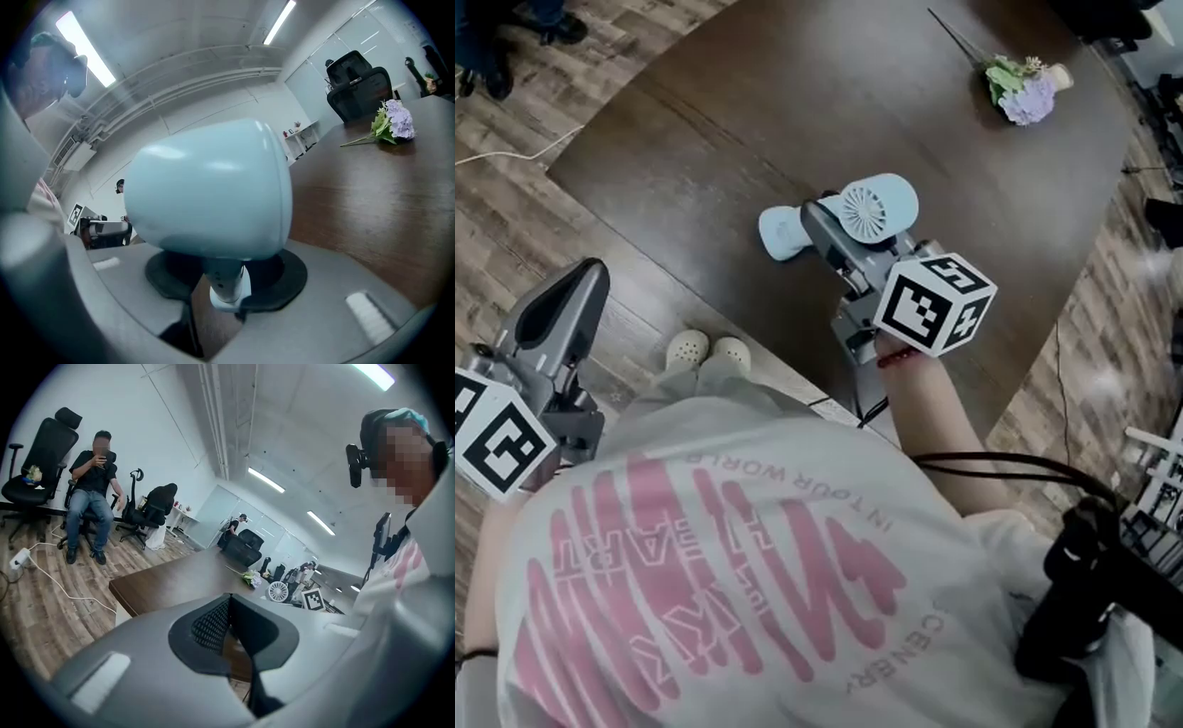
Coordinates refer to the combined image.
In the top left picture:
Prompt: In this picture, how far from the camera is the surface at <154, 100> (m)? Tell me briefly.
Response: I'd say 1.6 meters.

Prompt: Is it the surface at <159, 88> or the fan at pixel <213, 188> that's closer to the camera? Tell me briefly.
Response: Should be the fan at pixel <213, 188>.

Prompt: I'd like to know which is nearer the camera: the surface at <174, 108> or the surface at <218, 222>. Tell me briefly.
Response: The surface at <218, 222> is closest.

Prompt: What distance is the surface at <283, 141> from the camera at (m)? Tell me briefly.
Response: 2.8 meters from the camera.

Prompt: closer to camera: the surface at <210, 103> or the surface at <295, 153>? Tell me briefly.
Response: The surface at <210, 103>, it seems.

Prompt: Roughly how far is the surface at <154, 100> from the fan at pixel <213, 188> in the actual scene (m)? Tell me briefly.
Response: Straight line: 2.6 meters.

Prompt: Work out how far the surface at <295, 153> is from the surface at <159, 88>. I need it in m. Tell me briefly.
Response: Around 4.1 meters, point to point.

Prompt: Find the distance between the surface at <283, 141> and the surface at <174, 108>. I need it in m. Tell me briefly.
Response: It comes to 3.0 meters.

